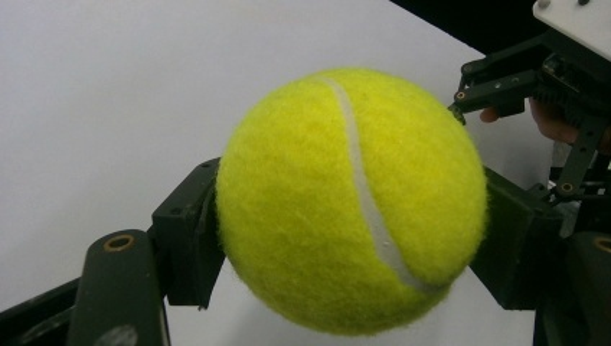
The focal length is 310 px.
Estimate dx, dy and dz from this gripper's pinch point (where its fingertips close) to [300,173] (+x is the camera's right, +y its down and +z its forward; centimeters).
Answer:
(-1.1, -0.2, -4.9)

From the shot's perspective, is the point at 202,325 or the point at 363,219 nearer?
the point at 363,219

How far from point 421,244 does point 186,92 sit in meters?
0.240

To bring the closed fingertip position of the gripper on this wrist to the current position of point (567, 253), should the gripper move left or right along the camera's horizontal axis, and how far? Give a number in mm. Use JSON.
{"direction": "right", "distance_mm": 48}

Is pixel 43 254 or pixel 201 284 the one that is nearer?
pixel 201 284

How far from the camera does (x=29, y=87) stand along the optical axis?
0.735 ft

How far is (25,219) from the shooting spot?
0.187m

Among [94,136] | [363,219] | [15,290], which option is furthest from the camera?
[94,136]

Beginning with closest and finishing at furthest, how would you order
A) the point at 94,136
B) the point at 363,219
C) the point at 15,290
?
the point at 363,219
the point at 15,290
the point at 94,136

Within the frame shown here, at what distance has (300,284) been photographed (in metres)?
0.064

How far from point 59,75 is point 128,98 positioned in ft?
0.170

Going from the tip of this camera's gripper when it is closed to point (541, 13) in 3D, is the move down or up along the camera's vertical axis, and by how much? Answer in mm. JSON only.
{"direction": "up", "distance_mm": 89}

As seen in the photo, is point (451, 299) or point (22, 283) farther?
point (451, 299)

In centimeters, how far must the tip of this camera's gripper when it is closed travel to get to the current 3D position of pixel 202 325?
13.5

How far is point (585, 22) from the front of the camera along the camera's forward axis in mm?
157

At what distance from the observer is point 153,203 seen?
0.209 meters

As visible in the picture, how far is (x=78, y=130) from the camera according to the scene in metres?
0.219

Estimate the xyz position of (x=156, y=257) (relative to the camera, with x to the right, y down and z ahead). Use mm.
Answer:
(-34, 19, 70)

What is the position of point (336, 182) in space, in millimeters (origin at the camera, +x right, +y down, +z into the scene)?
(6, 2, 61)

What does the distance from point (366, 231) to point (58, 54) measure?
11.48 inches

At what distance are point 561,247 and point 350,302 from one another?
0.051 metres

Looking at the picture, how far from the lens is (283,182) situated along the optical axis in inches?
2.49

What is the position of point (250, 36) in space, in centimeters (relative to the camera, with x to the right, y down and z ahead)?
(-5.3, -13.0, 29.7)

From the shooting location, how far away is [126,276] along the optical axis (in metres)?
0.060

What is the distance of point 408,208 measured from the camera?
0.061m

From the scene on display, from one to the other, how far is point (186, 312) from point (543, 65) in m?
0.268

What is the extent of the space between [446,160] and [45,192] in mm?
235
